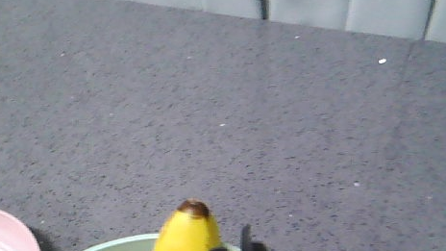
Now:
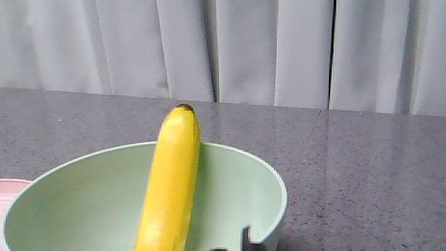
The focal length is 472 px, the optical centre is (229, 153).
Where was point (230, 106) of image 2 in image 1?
[283, 29]
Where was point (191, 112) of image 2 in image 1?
[202, 219]
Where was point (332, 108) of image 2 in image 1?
[429, 38]
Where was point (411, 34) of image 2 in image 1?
out of view
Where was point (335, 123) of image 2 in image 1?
[434, 74]
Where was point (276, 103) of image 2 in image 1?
[348, 26]
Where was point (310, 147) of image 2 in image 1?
[394, 129]
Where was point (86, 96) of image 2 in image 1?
[97, 4]
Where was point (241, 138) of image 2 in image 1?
[296, 102]
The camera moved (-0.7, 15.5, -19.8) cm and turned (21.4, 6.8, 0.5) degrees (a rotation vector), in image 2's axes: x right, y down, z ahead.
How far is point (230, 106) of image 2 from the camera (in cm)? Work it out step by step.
Same point in image 1: (283, 29)
Lens distortion: small
Without the rotation = (283, 29) rotated by (-21.4, -6.8, -0.5) degrees = (225, 208)
Shift in y = 208 − 106 = 102 px
Pixels from centre = 208 − 153 = 55 px
Depth = (focal length × move down − pixels from centre × move ahead) ÷ shift = (472 × 15.5 − 55 × (-19.8)) ÷ 102 = (7316 − (-1089)) ÷ 102 = 8405 ÷ 102 = 82.4 cm
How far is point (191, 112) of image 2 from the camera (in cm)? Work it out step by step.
Same point in image 1: (202, 219)
Lens distortion: small
Without the rotation = (202, 219) rotated by (-21.4, -6.8, -0.5) degrees = (138, 422)
Shift in y = 422 − 112 = 310 px
Pixels from centre = 422 − 153 = 269 px
Depth = (focal length × move down − pixels from centre × move ahead) ÷ shift = (472 × 15.5 − 269 × (-19.8)) ÷ 310 = (7316 − (-5326.2)) ÷ 310 = 12642.2 ÷ 310 = 40.8 cm
